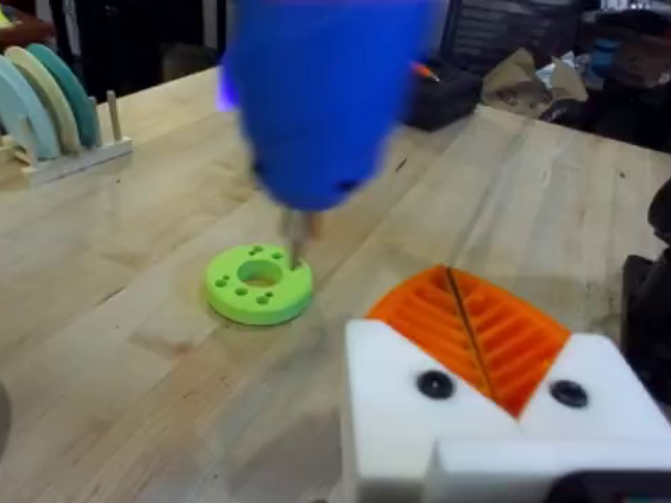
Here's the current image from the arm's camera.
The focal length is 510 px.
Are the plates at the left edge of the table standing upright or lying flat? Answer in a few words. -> Standing upright
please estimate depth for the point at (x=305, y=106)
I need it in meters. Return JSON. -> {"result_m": 0.117}
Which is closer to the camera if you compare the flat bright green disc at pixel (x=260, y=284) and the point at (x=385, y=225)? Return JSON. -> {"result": "flat bright green disc at pixel (x=260, y=284)"}
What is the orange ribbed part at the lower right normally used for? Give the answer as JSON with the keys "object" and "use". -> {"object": "gripper fingers", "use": "gripping and holding objects"}
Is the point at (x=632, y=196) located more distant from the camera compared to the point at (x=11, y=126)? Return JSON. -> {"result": true}
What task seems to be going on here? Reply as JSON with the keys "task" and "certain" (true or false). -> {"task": "handling a blue object above a green ring-shaped piece with holes on a table", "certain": false}
